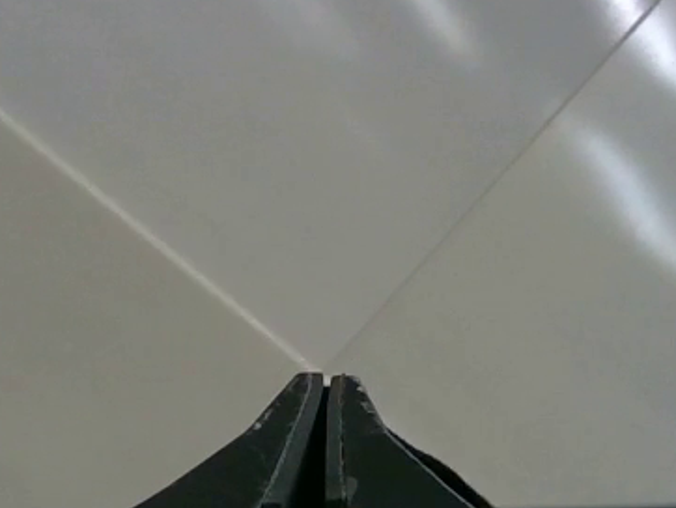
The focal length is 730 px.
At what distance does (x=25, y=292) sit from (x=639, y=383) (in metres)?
0.565

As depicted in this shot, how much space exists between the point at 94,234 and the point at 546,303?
40.0 cm

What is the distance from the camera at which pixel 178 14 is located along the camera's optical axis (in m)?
0.541

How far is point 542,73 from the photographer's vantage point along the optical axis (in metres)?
0.605

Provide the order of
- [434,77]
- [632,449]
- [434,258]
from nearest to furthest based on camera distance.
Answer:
[434,77] → [434,258] → [632,449]

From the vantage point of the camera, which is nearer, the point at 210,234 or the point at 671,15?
the point at 210,234

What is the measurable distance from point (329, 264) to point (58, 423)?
0.827 ft

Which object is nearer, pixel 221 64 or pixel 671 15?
pixel 221 64

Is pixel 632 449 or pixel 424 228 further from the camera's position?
pixel 632 449

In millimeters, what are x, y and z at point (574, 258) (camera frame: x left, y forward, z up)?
(-217, 668, -5)

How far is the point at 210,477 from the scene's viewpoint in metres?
0.089

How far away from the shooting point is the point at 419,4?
1.869 ft

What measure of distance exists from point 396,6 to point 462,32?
5.7cm

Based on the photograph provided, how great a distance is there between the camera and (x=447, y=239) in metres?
0.643

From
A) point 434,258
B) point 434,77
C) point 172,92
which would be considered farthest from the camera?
point 434,258

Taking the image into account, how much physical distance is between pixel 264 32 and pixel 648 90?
339 mm

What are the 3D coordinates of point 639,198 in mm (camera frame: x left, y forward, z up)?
(-276, 666, 50)

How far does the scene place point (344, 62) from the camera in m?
0.574

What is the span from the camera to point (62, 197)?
0.546m

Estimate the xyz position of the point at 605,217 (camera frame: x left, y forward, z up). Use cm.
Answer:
(-24.5, 66.4, 3.3)

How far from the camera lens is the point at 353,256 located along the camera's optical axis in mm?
611

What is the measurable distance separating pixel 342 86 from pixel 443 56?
0.084 meters

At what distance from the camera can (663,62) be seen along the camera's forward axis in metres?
0.639
